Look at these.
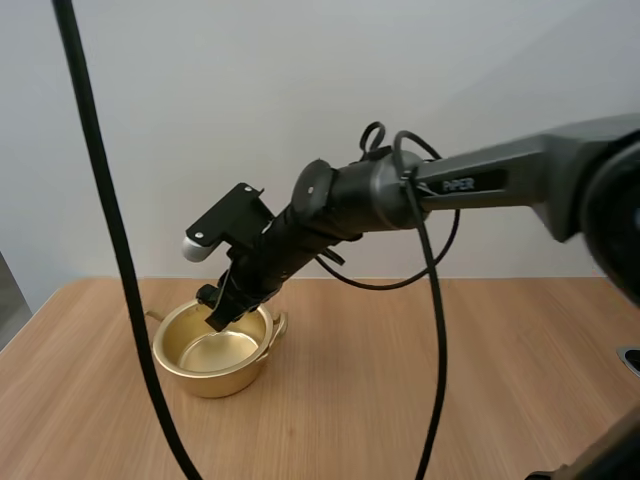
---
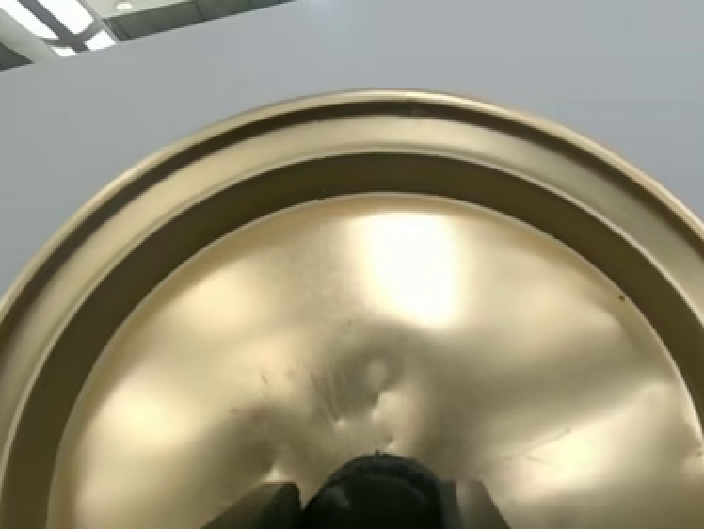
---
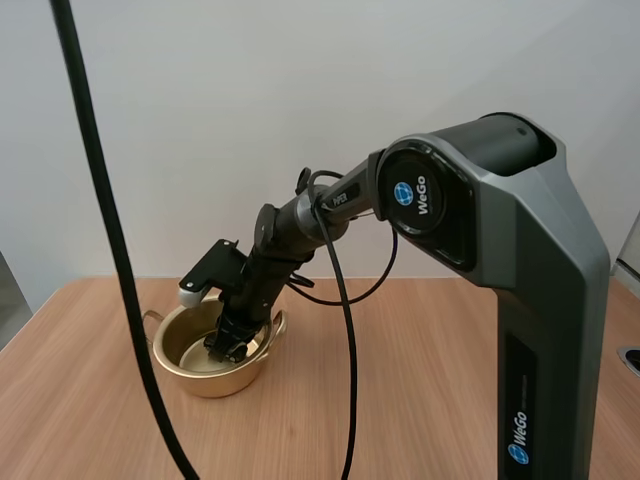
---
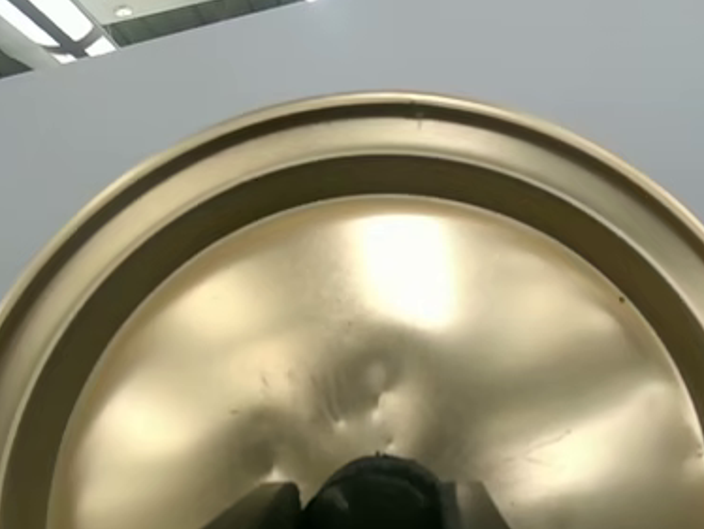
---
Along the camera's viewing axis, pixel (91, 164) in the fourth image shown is 0.396 m out.
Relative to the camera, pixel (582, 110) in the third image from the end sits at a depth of 0.410 m.
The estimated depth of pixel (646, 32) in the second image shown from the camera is 0.411 m.
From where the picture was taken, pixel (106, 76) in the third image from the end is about 0.398 m away.
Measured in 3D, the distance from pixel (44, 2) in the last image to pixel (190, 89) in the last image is 3.401 m.
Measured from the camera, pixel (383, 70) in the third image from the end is 0.405 m away.
